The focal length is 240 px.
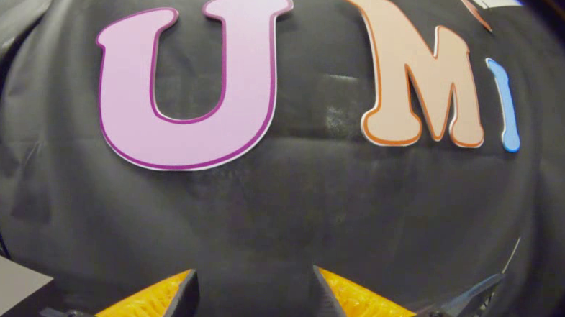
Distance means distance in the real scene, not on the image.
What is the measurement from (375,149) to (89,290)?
0.609 meters

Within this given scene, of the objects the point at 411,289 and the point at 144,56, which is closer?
the point at 144,56

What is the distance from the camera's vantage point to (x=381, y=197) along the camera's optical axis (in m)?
0.322

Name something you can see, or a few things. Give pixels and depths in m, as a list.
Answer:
- black cloth wall (255, 219): 0.313 m

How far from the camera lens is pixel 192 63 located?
0.287 meters

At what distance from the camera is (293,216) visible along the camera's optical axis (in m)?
0.315

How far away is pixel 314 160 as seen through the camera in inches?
12.18

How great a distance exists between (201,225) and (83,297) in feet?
1.264

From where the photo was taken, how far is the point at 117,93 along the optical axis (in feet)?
0.926

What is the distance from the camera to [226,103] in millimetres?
294

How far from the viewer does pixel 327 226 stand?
32.0cm

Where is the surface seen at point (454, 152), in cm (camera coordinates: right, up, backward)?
(30.2, 2.3, -33.4)

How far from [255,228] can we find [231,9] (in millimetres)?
367

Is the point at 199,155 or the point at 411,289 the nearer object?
the point at 199,155

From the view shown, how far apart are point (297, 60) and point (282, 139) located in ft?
0.413

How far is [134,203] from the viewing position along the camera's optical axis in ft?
0.978

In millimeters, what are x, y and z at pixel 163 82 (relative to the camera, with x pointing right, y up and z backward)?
(-163, 129, -288)
